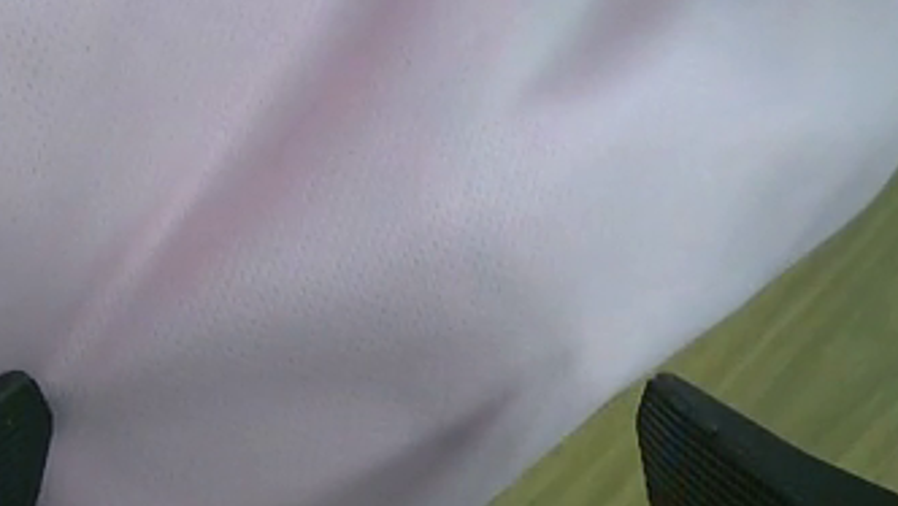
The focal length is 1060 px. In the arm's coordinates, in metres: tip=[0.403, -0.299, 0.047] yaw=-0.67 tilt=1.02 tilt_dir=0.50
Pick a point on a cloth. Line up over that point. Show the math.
Cloth: at (185, 9)
Where the gripper would land: (314, 395)
Gap right in the image: about -0.021 m
Gap up in the image: about 0.054 m
Image right, in the arm's axes = (cos(yaw), sin(yaw)) = (cos(-0.67), sin(-0.67)) = (0.784, -0.621)
Image up, in the arm's axes = (-sin(yaw), cos(yaw)) = (0.621, 0.784)
Move = gap right * image right + gap up * image up = -0.021 * (0.784, -0.621) + 0.054 * (0.621, 0.784) = (0.017, 0.055) m
Goal = tip + move = (0.403, -0.299) + (0.017, 0.055) = (0.420, -0.244) m
Distance to move = sqrt(0.017^2 + 0.055^2) = 0.058 m
Already lined up (within 0.02 m)? 0.058 >= 0.02, so no
